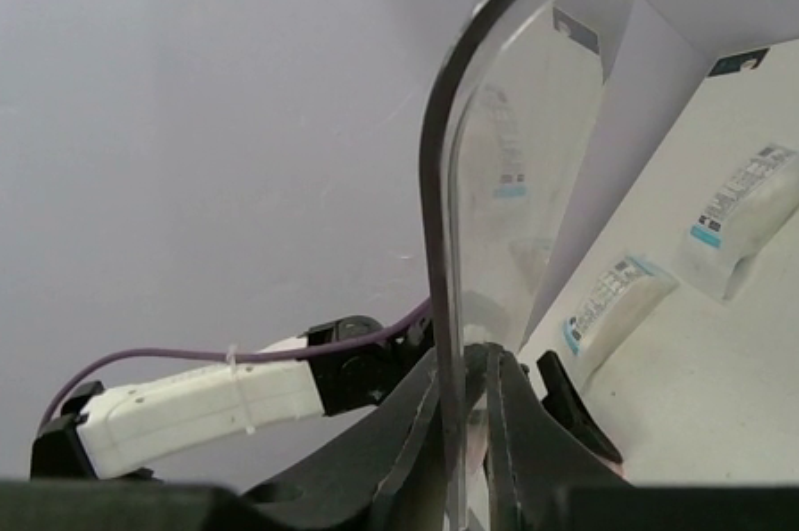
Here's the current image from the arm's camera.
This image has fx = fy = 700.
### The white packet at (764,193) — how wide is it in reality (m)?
0.070 meters.

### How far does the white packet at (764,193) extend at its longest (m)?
0.165 meters.

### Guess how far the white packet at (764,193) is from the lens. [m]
0.667 meters.

